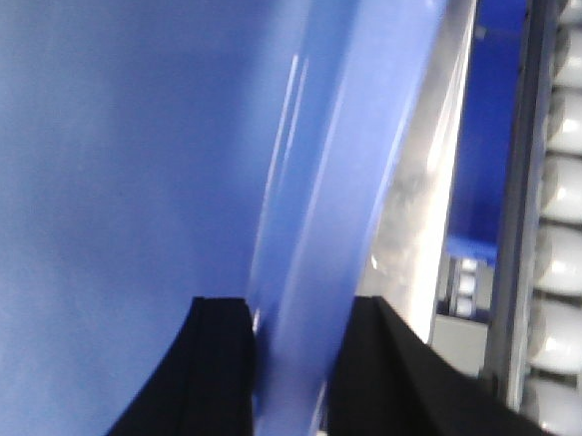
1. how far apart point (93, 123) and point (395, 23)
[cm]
14.9 cm.
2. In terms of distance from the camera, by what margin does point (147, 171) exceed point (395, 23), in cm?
11.9 cm.
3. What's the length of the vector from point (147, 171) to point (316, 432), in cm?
13.1 cm.
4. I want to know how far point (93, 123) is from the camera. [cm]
19.2 cm.
